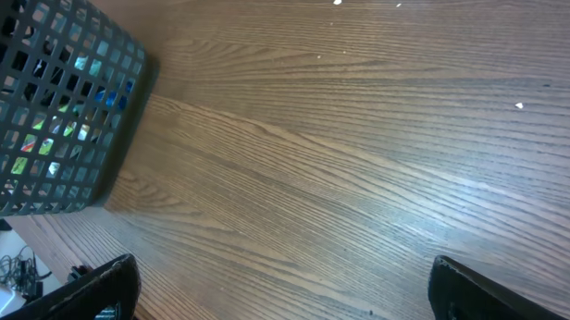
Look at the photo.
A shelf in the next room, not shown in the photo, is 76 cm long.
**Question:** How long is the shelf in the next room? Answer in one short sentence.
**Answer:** The shelf is 76 cm long.

**Question:** Depth estimate for the spot at pixel (28, 190), please.
**Answer:** Approx. 46.4 cm.

**Question:** What is the depth value of the spot at pixel (3, 135)?
**Answer:** Approx. 41.4 cm.

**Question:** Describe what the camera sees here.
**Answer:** The view looks down on a mostly bare brown wood-grain surface with a few small pale specks on it. A dark plastic basket with a grid of holes stands at the upper left, with some colourful items showing through its side. Dark gripper tips poke in at the two bottom corners, and some dark cables are visible past the table edge at the lower left.

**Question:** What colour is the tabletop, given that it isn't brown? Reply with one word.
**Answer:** Brown

**Question:** How far off is the spot at pixel (189, 264) from whoever took this picture?
**Answer:** Approx. 46.5 cm.

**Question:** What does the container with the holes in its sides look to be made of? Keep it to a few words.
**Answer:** Dark moulded plastic

**Question:** What is the depth value of the basket seen at (64, 106)?
**Answer:** Approx. 47.0 cm.

